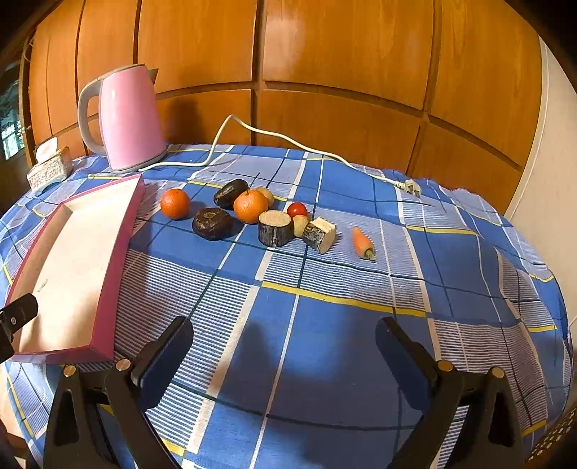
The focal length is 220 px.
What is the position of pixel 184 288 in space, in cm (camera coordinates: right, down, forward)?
(-8.9, 3.4, 18.4)

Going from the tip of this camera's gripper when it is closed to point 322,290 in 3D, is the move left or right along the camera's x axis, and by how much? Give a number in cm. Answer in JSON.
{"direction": "right", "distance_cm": 3.4}

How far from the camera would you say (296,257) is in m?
0.227

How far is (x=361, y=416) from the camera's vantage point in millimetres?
113

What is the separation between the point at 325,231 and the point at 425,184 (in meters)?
0.386

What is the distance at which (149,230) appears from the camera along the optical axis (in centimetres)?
23.8

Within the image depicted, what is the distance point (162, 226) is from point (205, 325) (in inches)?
5.95

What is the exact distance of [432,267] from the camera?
0.230 m

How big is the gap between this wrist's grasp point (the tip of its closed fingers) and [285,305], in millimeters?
54

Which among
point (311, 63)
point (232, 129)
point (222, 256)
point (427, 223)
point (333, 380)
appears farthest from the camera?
point (232, 129)

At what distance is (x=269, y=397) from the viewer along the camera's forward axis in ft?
0.403

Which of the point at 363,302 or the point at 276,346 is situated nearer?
the point at 276,346

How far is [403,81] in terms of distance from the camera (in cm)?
31.7

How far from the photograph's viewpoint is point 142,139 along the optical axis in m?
0.349

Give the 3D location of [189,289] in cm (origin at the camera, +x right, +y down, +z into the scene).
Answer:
(-8.4, 3.5, 18.4)

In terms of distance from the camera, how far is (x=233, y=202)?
0.267 metres

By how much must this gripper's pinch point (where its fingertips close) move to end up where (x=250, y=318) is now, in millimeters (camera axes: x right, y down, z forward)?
(-27, 17, 41)

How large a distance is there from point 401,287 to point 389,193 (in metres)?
0.184

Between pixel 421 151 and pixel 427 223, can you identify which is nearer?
pixel 427 223

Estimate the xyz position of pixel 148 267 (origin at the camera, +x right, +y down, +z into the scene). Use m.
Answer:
(-0.139, 0.016, 0.196)

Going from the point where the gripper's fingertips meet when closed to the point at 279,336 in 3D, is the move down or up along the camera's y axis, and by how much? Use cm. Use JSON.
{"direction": "down", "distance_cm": 2.8}

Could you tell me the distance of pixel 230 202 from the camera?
0.874 feet

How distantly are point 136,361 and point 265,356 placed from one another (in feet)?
0.329

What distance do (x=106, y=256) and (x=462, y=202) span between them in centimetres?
67.4

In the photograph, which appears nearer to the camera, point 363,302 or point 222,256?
point 363,302

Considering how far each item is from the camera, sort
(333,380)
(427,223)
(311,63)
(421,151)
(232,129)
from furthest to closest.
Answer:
1. (232,129)
2. (421,151)
3. (311,63)
4. (427,223)
5. (333,380)

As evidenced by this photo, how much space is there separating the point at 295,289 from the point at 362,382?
0.099m
